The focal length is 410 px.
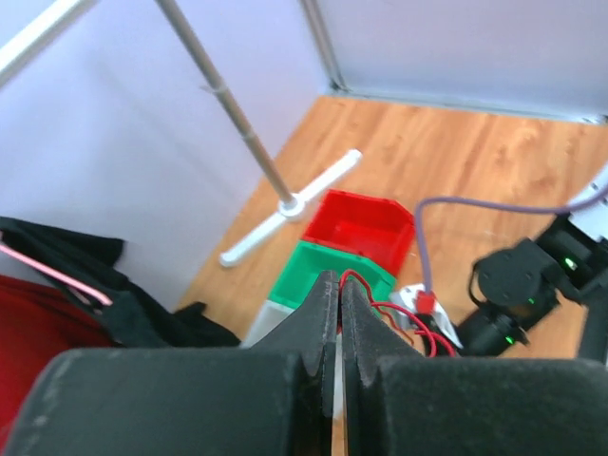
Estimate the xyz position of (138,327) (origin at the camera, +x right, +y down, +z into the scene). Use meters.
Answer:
(-0.146, 0.088, 0.375)

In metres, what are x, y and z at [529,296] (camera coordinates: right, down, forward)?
(0.208, 0.063, 0.358)

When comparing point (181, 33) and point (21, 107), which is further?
point (21, 107)

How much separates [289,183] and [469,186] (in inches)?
15.59

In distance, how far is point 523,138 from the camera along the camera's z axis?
78.2cm

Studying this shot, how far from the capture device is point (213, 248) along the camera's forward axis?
916mm

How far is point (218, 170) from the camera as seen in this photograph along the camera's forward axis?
87.5 centimetres

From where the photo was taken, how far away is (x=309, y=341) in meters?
0.085

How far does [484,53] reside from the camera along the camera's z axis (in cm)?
83.5

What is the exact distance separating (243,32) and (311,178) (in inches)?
12.84

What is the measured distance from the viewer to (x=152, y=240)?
786 millimetres

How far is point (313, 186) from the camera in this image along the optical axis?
88.6 cm

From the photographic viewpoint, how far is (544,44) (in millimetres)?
753

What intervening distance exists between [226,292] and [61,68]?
462 millimetres

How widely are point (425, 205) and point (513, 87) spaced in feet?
1.186

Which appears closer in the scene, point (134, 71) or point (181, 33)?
point (181, 33)

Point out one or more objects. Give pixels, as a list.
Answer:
- red cable [409,314]

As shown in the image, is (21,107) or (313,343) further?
(21,107)
